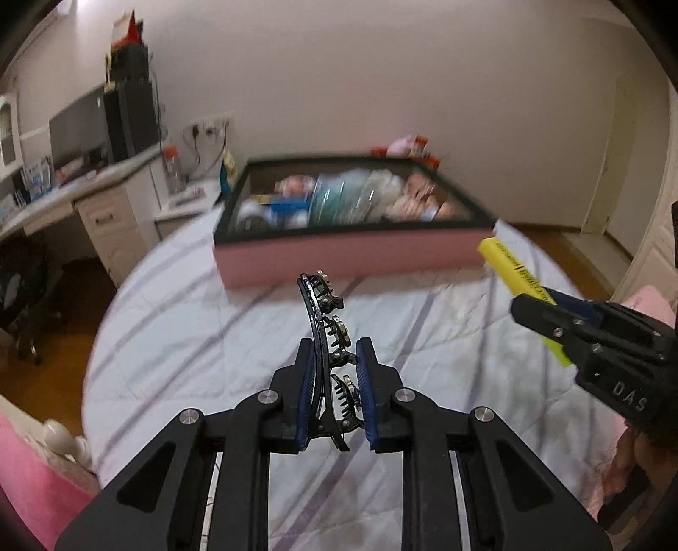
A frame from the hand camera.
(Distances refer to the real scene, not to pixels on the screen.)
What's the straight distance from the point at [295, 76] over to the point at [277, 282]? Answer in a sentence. The segment joining the point at [295, 76] and the point at [277, 282] has a length of 1257 mm.
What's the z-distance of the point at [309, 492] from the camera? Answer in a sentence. From the viewpoint of this photo, the point at [309, 492] is 106 mm away.
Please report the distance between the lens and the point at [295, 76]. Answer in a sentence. The distance between the lens and the point at [295, 76] is 991 mm.
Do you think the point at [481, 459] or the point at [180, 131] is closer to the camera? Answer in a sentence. Between the point at [180, 131] and the point at [481, 459], the nearer to the camera turns out to be the point at [481, 459].
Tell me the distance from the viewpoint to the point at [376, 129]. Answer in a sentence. From the viewpoint of this photo, the point at [376, 129] is 1238 mm away.
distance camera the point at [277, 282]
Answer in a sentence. The depth of the point at [277, 282] is 238 mm.
